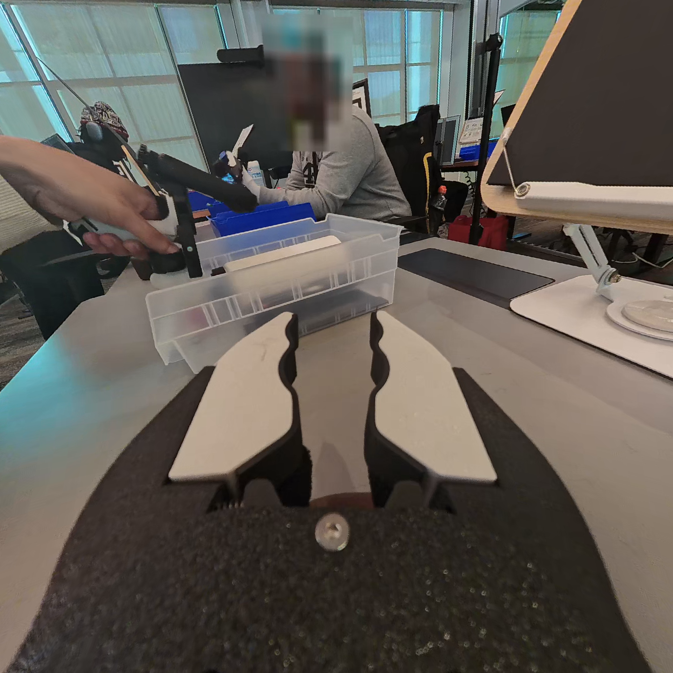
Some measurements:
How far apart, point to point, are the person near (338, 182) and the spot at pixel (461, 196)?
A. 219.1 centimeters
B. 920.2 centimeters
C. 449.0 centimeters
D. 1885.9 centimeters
A. 219.1 centimeters
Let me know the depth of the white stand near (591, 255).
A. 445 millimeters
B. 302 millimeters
B. 302 millimeters
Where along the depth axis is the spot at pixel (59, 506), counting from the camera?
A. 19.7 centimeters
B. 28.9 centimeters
A. 19.7 centimeters
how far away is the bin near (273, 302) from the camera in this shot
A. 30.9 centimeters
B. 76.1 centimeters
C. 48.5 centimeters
A. 30.9 centimeters
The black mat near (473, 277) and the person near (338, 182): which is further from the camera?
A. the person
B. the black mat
A. the person
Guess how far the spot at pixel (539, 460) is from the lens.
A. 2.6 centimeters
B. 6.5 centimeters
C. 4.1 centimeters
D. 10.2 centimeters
B. 6.5 centimeters
